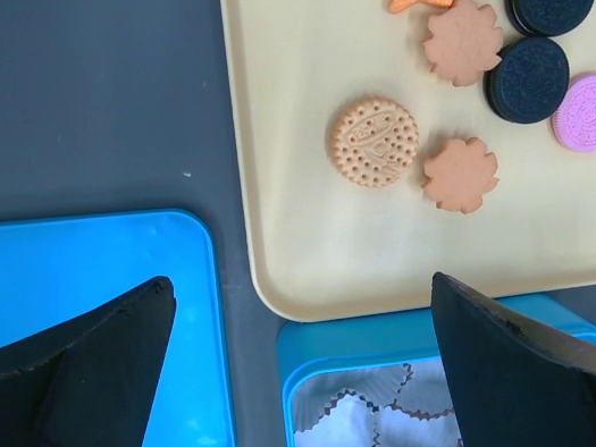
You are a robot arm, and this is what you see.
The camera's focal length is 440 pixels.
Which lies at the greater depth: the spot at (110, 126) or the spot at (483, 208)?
the spot at (483, 208)
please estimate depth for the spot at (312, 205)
257 mm
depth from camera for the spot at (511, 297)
276 mm
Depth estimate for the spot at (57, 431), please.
80 mm
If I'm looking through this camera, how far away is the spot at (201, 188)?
248 mm
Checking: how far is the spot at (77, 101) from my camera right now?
230 mm
